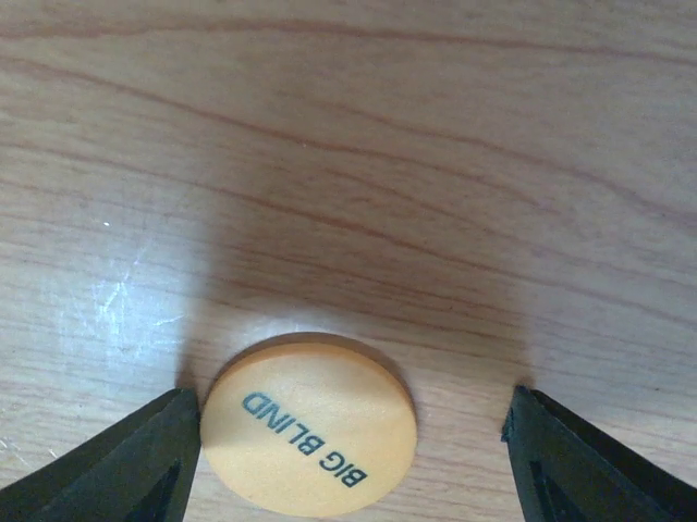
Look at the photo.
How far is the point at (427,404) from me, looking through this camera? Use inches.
3.8 inches from the camera.
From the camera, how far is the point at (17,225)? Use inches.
Close to 3.1 inches.
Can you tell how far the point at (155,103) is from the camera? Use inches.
Roughly 2.8 inches from the viewpoint.
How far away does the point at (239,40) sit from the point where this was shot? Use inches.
About 2.7 inches from the camera.
